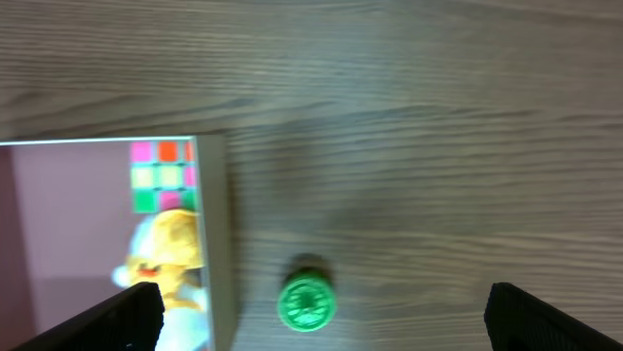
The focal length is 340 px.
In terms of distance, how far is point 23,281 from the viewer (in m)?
0.32

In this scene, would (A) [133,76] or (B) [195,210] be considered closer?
(B) [195,210]

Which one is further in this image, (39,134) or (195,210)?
(39,134)

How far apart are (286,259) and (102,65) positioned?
0.781 feet

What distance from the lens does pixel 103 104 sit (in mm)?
304

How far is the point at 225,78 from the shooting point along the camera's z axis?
30.4cm

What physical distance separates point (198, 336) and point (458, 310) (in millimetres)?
244

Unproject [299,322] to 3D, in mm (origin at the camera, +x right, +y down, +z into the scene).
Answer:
(-10, 132, 306)

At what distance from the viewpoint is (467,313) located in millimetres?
336

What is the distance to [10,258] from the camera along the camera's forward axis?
1.024 feet

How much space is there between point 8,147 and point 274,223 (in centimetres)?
24.2

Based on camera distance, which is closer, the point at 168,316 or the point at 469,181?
the point at 168,316

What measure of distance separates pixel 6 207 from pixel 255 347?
26.1cm

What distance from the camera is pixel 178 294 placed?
0.26 meters

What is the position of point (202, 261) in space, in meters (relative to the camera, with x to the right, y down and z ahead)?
(-0.076, 0.060, 0.239)

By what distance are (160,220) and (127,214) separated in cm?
8.7

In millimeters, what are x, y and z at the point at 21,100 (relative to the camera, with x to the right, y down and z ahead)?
(-254, -66, 302)

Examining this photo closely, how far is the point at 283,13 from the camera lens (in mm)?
298

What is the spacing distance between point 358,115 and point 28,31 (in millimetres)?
293

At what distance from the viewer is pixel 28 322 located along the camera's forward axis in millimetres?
319

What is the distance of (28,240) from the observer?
31.6 cm
